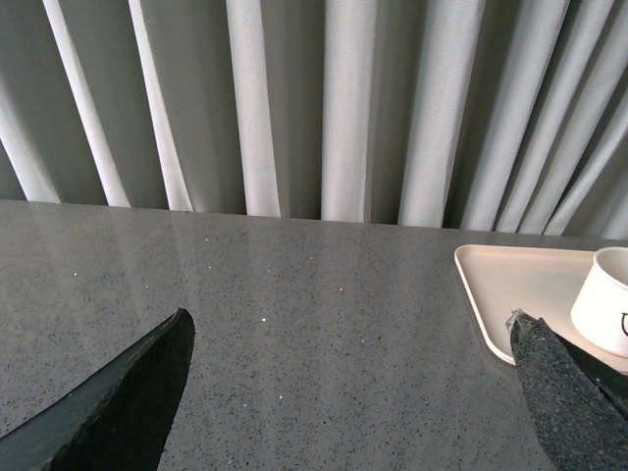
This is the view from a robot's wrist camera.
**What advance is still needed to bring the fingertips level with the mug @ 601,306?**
230 mm.

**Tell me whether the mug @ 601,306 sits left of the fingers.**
No.

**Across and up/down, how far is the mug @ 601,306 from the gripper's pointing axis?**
Right: 284 mm, then down: 185 mm.

